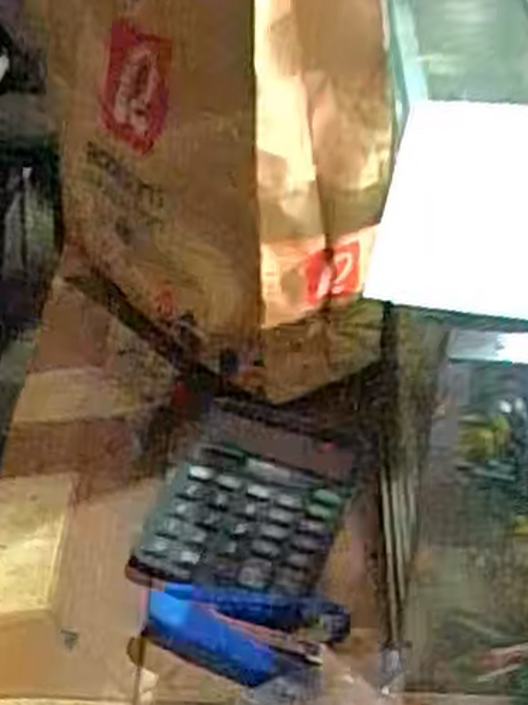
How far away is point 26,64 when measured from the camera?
2.305 meters

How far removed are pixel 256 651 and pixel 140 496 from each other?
16.6cm

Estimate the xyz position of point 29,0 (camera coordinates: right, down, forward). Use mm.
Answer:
(-469, -698, 2137)

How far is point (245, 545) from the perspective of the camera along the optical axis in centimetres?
68.6

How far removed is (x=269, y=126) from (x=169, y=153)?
0.128m

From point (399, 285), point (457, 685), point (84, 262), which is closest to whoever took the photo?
point (457, 685)

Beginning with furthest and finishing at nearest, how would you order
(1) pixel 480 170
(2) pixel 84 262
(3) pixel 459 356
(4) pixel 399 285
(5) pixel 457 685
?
(2) pixel 84 262, (4) pixel 399 285, (1) pixel 480 170, (5) pixel 457 685, (3) pixel 459 356

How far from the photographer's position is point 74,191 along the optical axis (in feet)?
3.099

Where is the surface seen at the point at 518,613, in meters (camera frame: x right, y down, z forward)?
(0.151, 0.155, 0.630)

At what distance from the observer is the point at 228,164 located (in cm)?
74.7

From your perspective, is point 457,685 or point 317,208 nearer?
point 457,685

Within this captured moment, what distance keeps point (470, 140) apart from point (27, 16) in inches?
70.37

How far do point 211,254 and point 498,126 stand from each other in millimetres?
238

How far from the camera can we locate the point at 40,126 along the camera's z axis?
2.347 m

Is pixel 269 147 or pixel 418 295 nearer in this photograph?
pixel 269 147

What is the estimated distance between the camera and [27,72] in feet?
7.608

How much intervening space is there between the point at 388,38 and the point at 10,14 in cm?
172.1

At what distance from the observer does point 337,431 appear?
75.4 cm

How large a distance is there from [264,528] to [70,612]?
137 millimetres

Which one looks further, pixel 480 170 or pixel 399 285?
pixel 399 285

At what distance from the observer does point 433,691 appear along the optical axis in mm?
611

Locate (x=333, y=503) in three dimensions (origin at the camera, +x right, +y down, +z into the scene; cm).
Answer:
(4.6, 10.1, 70.8)

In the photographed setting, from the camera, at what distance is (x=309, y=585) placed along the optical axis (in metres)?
0.661
